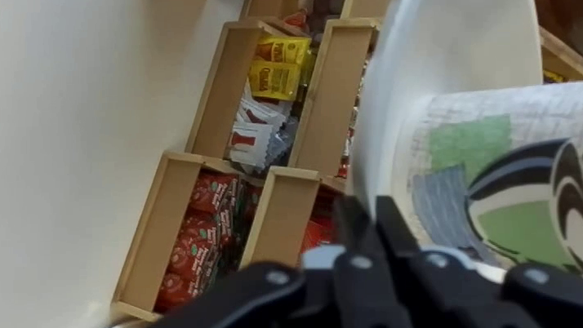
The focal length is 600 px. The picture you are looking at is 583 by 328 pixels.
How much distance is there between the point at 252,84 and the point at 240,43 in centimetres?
4.9

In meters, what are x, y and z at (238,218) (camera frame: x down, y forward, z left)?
(0.051, 0.563, 0.050)

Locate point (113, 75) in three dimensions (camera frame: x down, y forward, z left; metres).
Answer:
(-0.080, 0.530, 0.160)

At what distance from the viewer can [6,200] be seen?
1.488 feet

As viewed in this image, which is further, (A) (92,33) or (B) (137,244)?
(B) (137,244)

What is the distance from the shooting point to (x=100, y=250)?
53.7 cm

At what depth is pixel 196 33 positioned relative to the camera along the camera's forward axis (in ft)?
2.026

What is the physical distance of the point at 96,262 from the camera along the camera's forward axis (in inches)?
21.06

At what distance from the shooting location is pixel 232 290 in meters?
0.114

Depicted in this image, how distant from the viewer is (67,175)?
0.498m

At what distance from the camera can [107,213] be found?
538 mm

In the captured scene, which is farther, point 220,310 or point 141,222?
point 141,222

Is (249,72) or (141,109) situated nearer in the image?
(141,109)

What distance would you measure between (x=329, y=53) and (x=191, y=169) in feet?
0.573

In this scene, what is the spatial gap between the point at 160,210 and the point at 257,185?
9.8cm

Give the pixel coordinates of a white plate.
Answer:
(465, 14)

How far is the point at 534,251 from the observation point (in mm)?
169

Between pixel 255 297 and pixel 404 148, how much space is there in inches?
3.73
